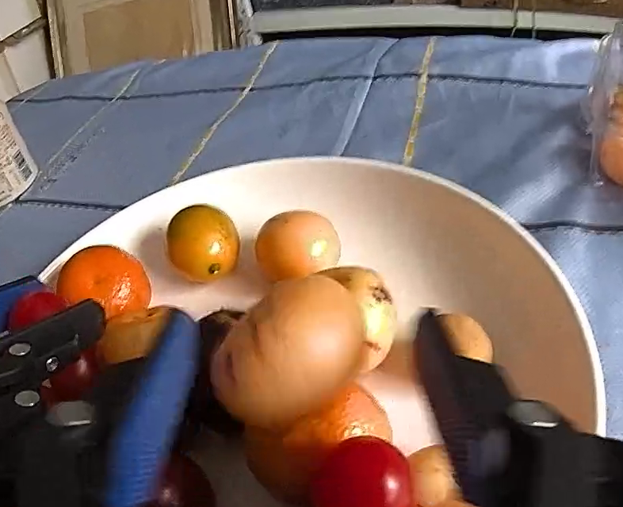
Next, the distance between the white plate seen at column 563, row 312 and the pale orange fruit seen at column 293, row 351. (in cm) 10 centimetres
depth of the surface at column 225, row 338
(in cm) 17 centimetres
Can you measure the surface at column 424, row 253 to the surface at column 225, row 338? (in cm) 10 centimetres
